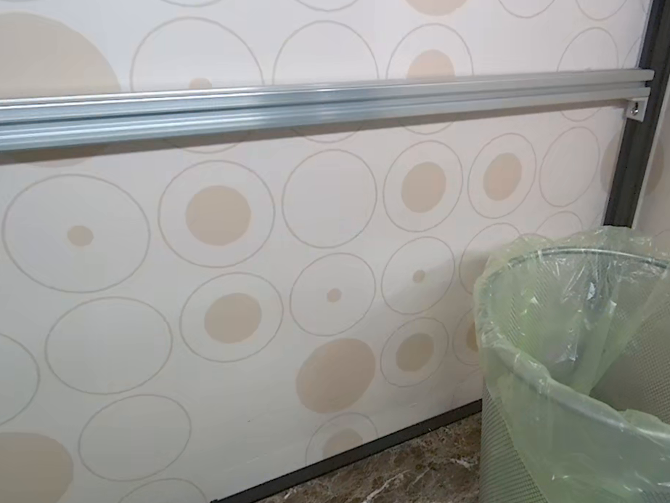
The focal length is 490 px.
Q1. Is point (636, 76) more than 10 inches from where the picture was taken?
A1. Yes

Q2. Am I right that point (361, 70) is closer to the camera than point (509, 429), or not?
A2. No

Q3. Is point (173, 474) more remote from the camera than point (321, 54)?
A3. Yes

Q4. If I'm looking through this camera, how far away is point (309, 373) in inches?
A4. 24.3 inches

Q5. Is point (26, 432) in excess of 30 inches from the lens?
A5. No

